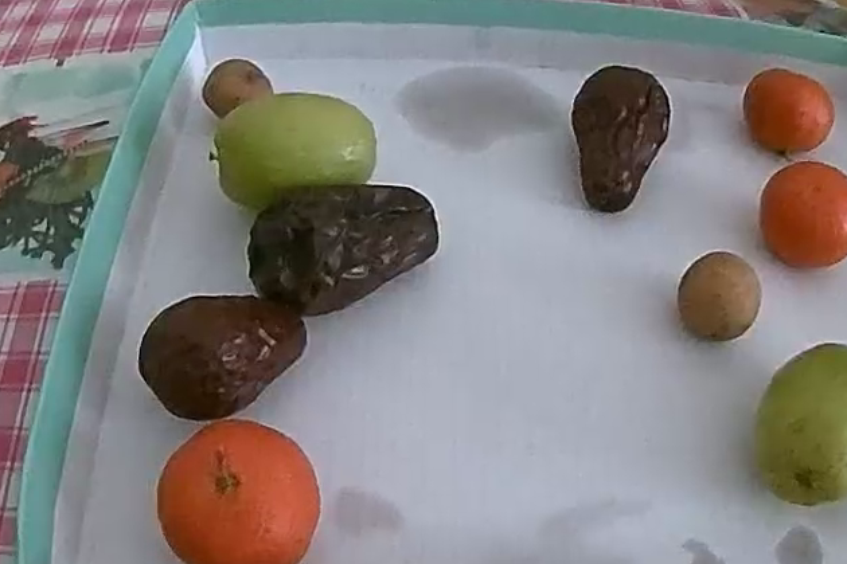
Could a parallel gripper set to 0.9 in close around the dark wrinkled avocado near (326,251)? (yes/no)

No

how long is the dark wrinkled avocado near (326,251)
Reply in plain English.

Estimated 2.1 in.

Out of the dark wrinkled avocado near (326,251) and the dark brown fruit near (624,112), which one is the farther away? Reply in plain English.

The dark brown fruit, by depth.

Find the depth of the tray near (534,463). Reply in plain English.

It's roughly 8.5 in from the lens.

